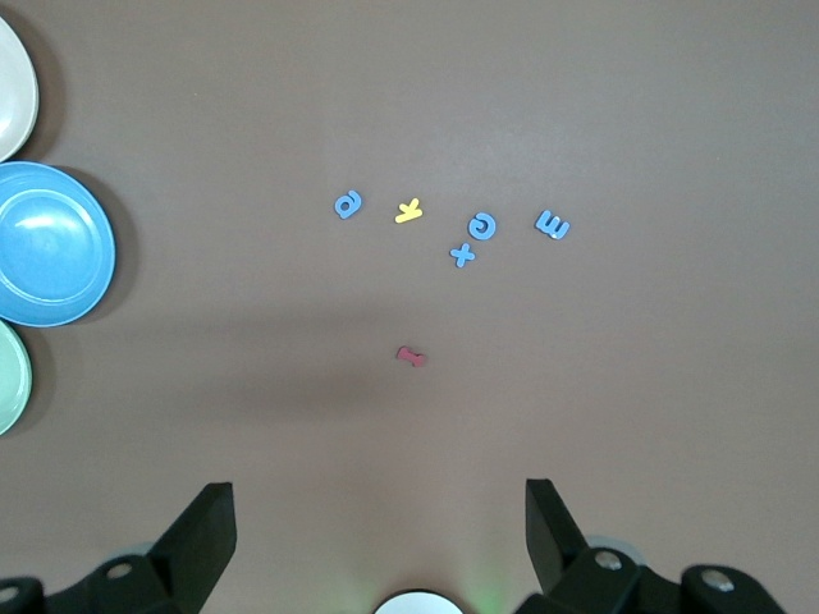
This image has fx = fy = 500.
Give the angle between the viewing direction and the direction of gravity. 10 deg
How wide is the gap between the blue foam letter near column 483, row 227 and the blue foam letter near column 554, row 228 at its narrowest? 2.0 inches
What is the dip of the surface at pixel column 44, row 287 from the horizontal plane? 2 deg
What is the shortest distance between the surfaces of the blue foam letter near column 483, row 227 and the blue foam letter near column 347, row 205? 5.3 inches
